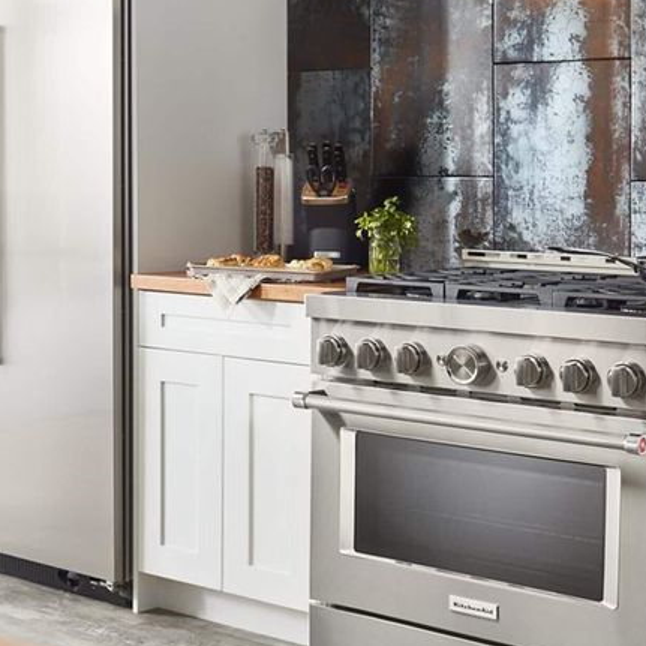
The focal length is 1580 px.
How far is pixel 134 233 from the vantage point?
416 cm

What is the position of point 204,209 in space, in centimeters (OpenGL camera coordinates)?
(-33, 31, -436)

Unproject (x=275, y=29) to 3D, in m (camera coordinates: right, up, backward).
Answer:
(-0.14, 0.85, -4.56)

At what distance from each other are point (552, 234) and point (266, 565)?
111cm

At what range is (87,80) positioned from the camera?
13.7ft

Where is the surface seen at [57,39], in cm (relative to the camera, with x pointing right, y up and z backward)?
(-71, 76, -422)

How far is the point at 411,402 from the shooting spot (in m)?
3.46

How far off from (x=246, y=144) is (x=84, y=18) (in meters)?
0.61

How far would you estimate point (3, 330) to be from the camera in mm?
4423

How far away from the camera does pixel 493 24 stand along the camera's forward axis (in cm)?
413

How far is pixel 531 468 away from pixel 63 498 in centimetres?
155

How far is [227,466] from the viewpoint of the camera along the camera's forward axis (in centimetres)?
399

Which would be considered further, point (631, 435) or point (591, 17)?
point (591, 17)

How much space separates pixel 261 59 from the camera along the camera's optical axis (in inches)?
178

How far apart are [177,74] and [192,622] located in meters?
1.47

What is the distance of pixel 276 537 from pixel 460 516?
64 cm

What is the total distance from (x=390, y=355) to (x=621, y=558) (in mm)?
686

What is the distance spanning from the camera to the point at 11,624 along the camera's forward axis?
411 cm

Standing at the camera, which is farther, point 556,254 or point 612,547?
point 556,254

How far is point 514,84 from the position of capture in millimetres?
4090

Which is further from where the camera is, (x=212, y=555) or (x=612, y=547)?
(x=212, y=555)
